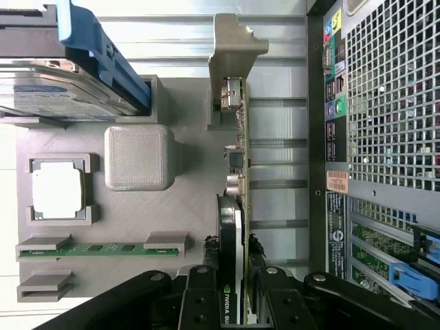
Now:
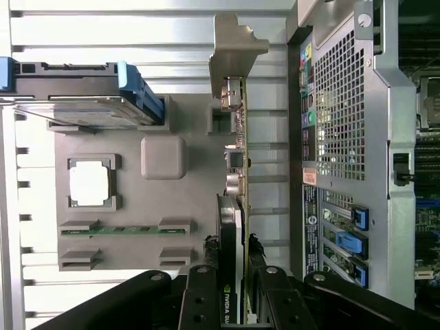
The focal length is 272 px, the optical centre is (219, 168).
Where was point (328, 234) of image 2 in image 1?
[358, 253]
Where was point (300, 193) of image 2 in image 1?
[322, 202]
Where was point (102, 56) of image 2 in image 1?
hidden
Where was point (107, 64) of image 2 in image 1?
[46, 7]
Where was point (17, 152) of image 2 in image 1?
out of view
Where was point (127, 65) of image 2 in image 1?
[73, 5]
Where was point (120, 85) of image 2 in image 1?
[61, 36]
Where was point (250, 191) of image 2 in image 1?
[260, 199]
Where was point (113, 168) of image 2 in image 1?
[87, 170]
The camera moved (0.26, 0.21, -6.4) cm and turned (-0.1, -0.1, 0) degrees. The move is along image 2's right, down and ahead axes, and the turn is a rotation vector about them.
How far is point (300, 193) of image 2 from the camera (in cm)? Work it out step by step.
Match in image 1: (322, 202)
Lens distortion: small
With the camera's turn undone = (322, 202) rotated by (0.1, 0.1, 0) degrees = (323, 202)
Shift in x = 323 - 300 = 23 px
Pixels from centre = 323 - 219 = 104 px
Depth = (focal length * move right - pixels from centre * move ahead) / shift = (272 * 0.26 - 104 * (-6.4)) / 23 = (70.72 - (-665.6)) / 23 = 736.32 / 23 = 32.0 cm
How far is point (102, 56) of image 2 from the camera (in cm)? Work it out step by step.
Match in image 1: hidden, so can't triangulate
Depth ≈ 32.2 cm
